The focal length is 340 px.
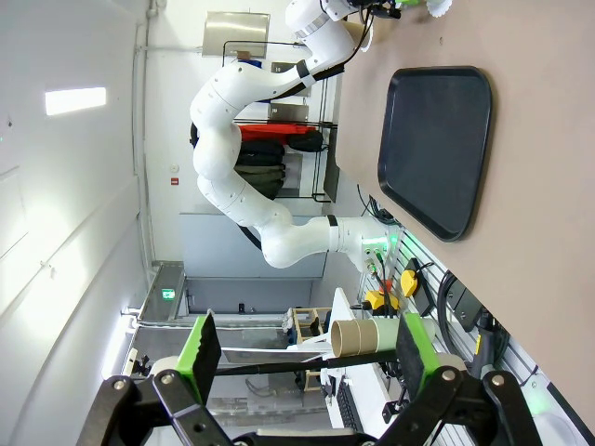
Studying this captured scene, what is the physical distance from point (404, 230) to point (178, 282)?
495.2 centimetres

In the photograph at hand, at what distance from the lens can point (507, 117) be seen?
0.34 metres

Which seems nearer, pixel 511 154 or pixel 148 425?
pixel 148 425

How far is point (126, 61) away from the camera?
320.9cm

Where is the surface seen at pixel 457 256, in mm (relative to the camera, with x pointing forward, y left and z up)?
(464, -237, -40)

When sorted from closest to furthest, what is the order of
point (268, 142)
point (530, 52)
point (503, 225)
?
1. point (530, 52)
2. point (503, 225)
3. point (268, 142)

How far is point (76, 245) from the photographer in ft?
8.55

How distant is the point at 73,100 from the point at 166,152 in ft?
6.16

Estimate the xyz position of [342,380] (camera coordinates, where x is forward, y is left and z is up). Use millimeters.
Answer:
(1268, -176, -612)

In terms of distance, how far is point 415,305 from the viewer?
2.805 ft

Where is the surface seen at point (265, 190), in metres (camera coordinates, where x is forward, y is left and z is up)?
(4.242, 0.432, 0.510)

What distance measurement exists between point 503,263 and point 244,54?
4.19m

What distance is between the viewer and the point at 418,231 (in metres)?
0.58

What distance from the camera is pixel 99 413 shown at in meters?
0.08

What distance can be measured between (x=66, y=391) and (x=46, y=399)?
33.8 cm

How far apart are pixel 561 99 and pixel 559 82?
20 millimetres

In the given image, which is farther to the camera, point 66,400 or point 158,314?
point 158,314

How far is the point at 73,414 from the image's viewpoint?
231.5 centimetres

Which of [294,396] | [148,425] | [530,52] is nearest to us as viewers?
[148,425]

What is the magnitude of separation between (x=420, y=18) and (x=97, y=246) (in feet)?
11.35

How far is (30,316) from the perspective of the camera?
1839mm

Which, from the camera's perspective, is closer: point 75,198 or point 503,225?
point 503,225

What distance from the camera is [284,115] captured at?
4.19 meters
